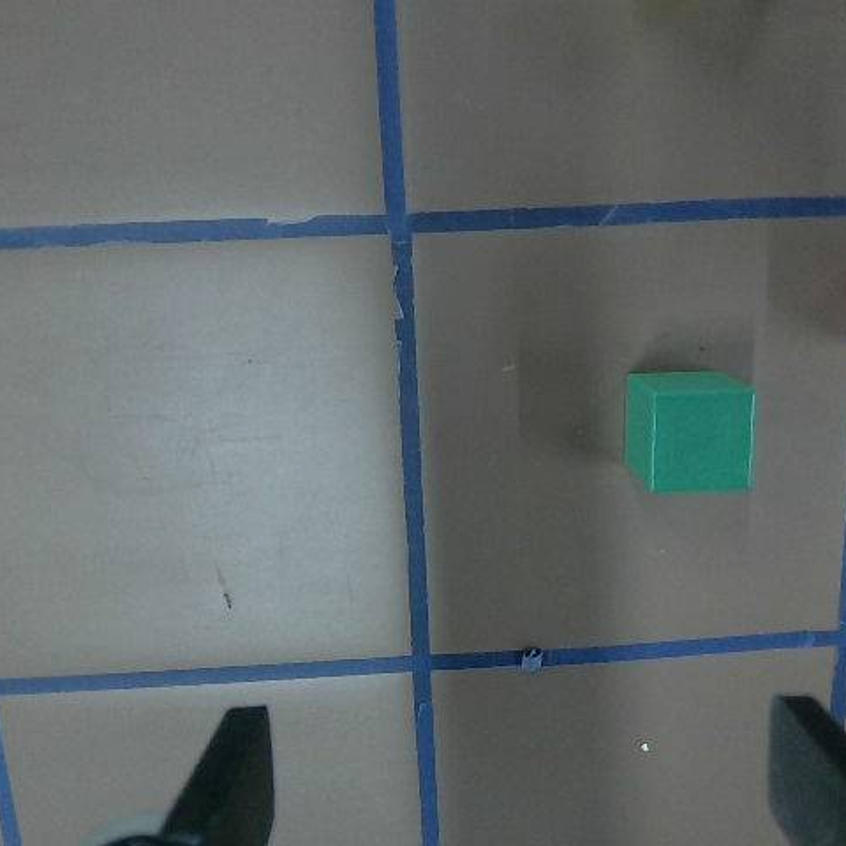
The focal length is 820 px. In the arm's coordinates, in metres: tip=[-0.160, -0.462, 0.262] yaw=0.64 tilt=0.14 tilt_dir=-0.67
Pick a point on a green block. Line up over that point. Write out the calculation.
Green block: pixel (690, 422)
Spot straight below the gripper: (454, 411)
Offset right in the image ≈ 0.110 m
Offset up in the image ≈ 0.002 m
Image right, in the arm's axes = (cos(yaw), sin(yaw)) = (cos(0.64), sin(0.64)) = (0.802, 0.597)
Image up, in the arm's axes = (-sin(yaw), cos(yaw)) = (-0.597, 0.802)
Move = offset right × image right + offset up × image up = 0.110 × (0.802, 0.597) + 0.002 × (-0.597, 0.802) = (0.087, 0.067) m
Target = tip + move = (-0.160, -0.462) + (0.087, 0.067) = (-0.073, -0.395) m
Length of the move = √(0.087² + 0.067²) = 0.110 m
Already lined up (within 0.02 m)? 0.110 ≥ 0.02, so no
